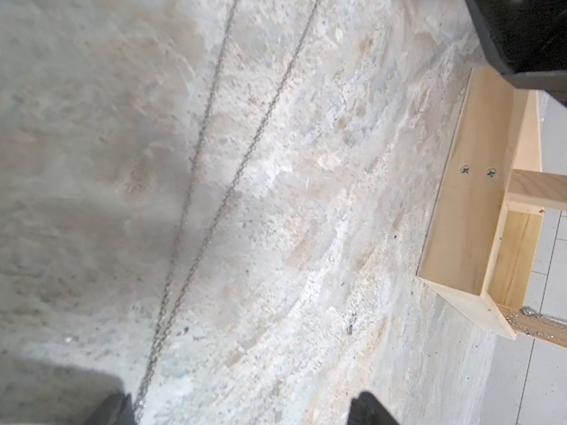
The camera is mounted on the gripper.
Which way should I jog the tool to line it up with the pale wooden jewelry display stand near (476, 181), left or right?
Right
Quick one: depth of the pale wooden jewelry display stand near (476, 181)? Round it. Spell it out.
Twenty-five centimetres
